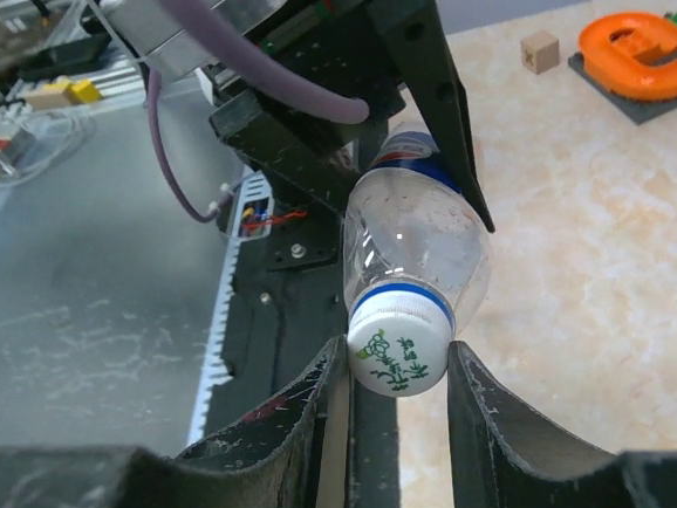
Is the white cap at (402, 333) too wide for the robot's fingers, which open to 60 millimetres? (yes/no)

no

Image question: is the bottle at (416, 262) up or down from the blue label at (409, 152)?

down

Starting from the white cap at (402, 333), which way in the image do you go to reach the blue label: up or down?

up

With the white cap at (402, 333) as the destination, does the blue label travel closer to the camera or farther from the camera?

closer

